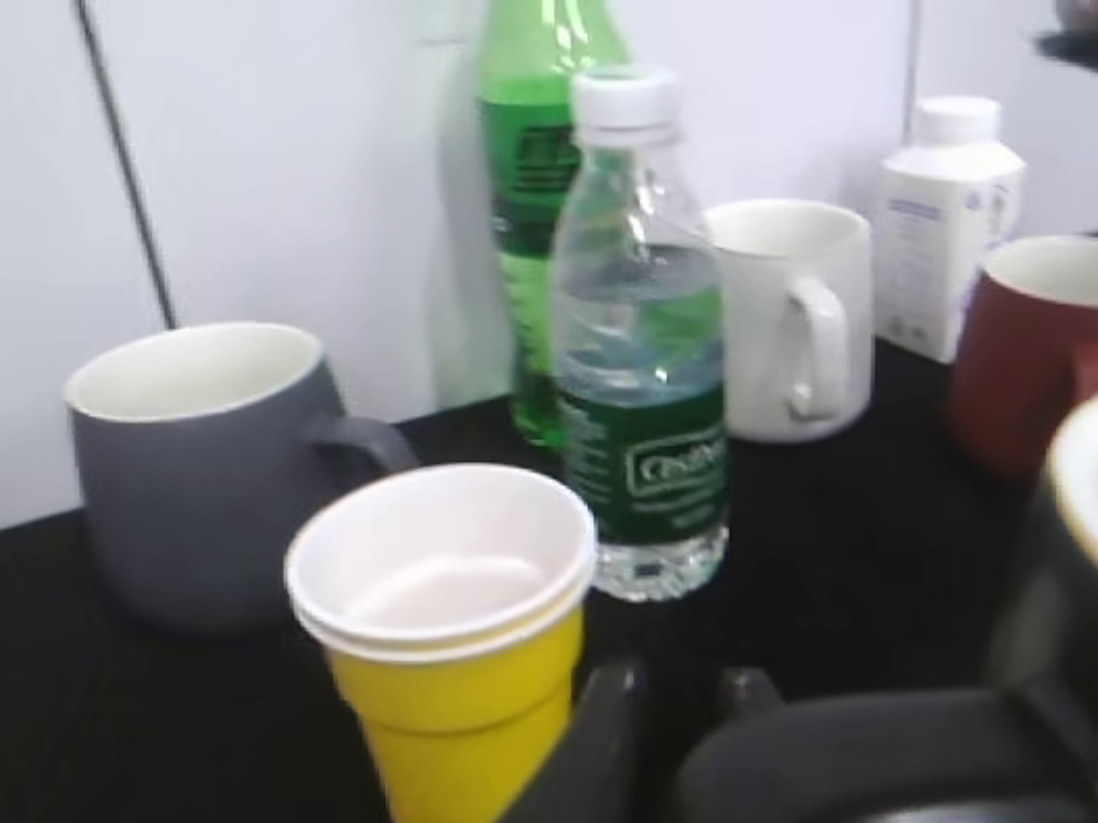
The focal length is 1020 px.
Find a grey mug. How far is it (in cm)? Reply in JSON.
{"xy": [188, 467], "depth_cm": 31.4}
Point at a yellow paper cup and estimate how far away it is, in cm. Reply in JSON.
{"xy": [453, 646], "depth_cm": 21.9}
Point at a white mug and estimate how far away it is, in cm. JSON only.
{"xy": [794, 313], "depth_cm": 42.6}
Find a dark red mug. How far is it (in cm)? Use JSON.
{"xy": [1063, 342], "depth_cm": 38.2}
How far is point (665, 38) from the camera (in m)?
0.490
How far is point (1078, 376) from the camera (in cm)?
37.4
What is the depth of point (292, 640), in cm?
34.0
